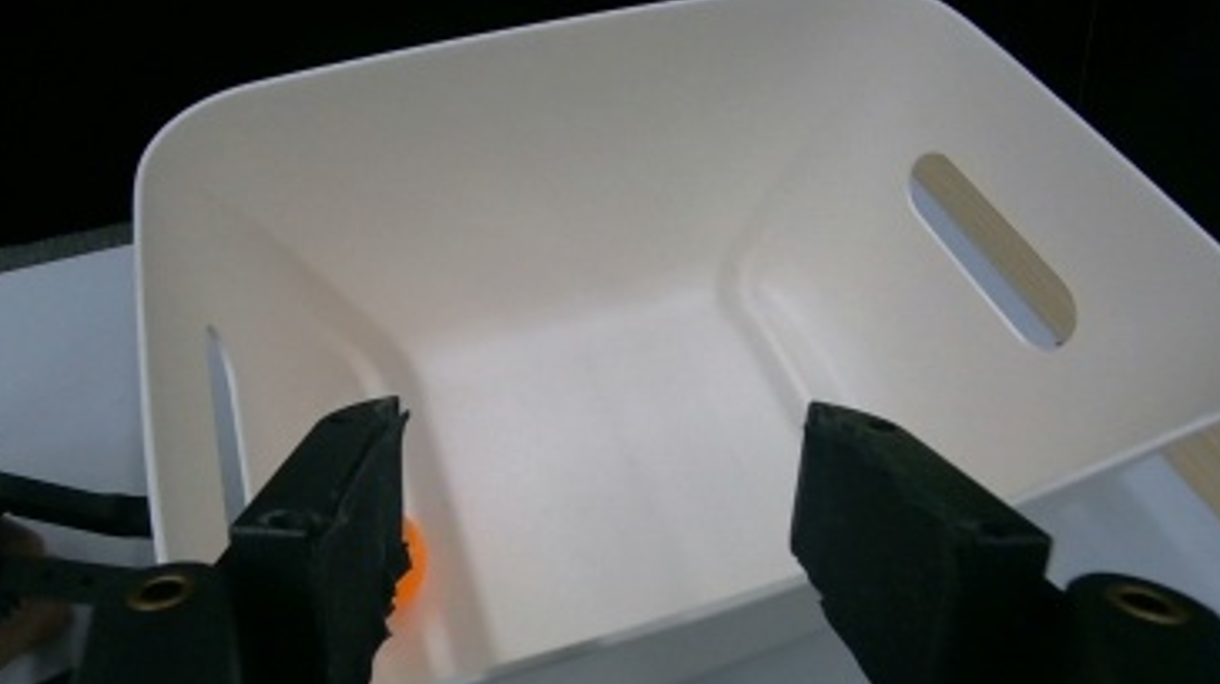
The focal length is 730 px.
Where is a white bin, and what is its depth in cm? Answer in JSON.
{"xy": [561, 229], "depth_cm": 30.4}
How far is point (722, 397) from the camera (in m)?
0.33
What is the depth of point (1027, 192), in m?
0.23
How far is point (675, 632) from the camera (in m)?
0.14
